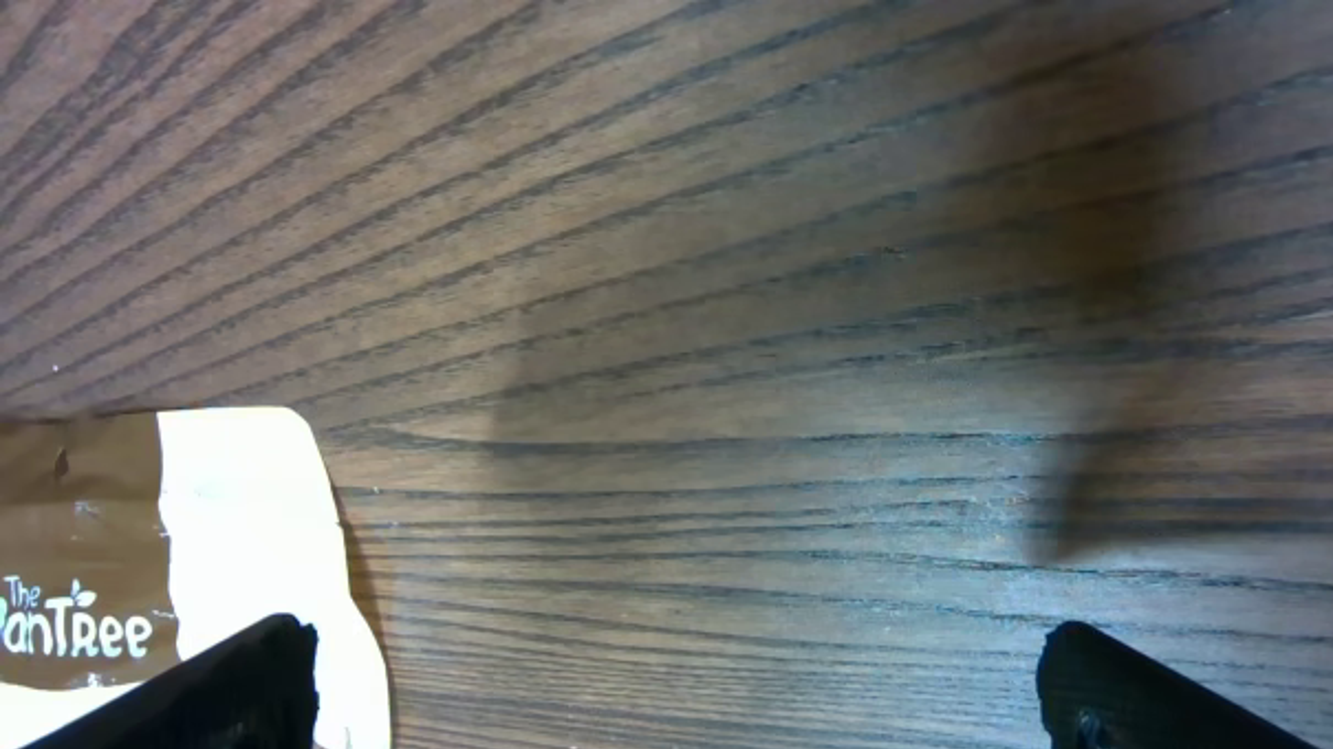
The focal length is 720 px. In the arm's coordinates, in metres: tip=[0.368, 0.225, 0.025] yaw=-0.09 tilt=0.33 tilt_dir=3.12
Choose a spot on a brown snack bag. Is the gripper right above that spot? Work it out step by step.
Brown snack bag: pixel (172, 532)
Going straight down, the gripper lands at: (758, 522)
Gap right in the image ≈ -0.135 m
Gap up in the image ≈ -0.028 m
Image right, in the arm's axes = (cos(yaw), sin(yaw)) = (cos(-0.09), sin(-0.09)) = (0.996, -0.090)
Image up, in the arm's axes = (-sin(yaw), cos(yaw)) = (0.090, 0.996)
Move = gap right · image right + gap up · image up = -0.135 · (0.996, -0.090) + (-0.028) · (0.090, 0.996) = (-0.137, -0.016) m
Target = tip + move = (0.368, 0.225) + (-0.137, -0.016) = (0.231, 0.209) m
Distance to move = √((-0.137)² + (-0.016)²) = 0.138 m
Lined up (within 0.02 m)? 0.138 ≥ 0.02, so no
